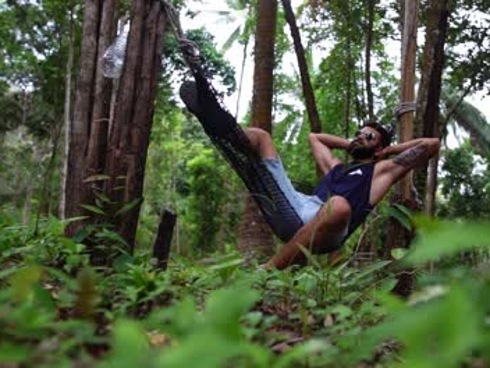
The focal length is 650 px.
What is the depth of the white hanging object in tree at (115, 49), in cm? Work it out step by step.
Endpoints: (124, 25), (116, 78)
Actual span ≈ 27.2 cm
Apparent span = √((124 − 116)² + (78 − 25)²) = 54 px
Depth = focal length × actual span / apparent span = 650 × 27.2 / 54 = 327.4 cm
